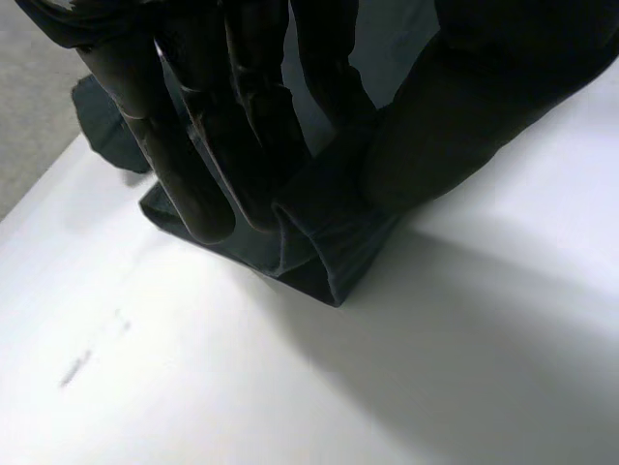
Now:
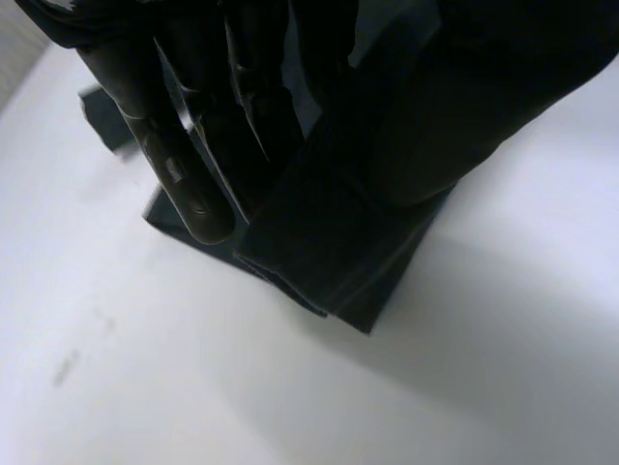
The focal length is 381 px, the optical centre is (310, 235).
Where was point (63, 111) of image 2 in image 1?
out of view
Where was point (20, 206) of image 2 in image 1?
out of view
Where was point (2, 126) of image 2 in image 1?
out of view
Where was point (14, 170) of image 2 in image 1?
out of view
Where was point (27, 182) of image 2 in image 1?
out of view
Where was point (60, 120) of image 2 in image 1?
out of view
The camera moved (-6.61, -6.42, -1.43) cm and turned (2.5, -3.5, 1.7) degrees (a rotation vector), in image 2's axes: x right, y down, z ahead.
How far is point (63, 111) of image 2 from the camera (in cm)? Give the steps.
Same point in image 1: out of view, so can't triangulate
Estimated depth ≈ 64.1 cm
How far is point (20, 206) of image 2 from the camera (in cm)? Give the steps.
Same point in image 1: out of view, so can't triangulate
Estimated depth ≈ 63.6 cm
